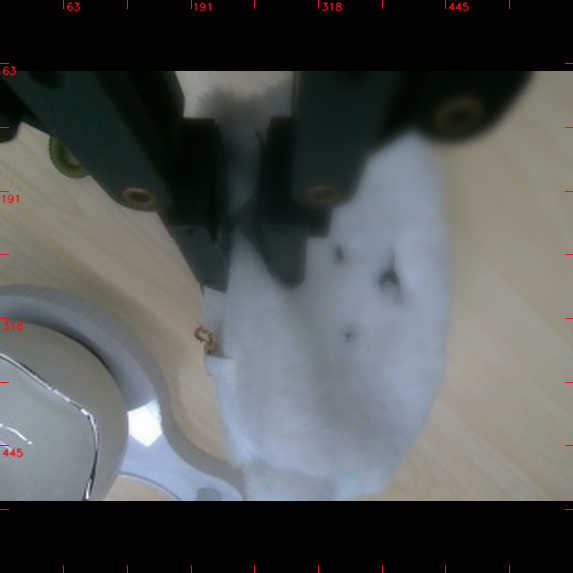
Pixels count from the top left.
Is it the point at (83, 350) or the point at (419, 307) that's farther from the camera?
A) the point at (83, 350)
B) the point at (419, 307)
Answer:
A
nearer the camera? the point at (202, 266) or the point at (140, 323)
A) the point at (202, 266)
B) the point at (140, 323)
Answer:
A
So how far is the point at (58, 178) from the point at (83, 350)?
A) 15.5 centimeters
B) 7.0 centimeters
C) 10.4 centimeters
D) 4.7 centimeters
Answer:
C
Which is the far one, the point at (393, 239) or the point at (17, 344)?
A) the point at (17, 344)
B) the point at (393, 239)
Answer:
A
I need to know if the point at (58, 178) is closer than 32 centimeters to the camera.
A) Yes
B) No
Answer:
A
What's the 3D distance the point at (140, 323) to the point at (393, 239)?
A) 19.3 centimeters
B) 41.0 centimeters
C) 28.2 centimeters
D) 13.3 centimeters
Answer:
A
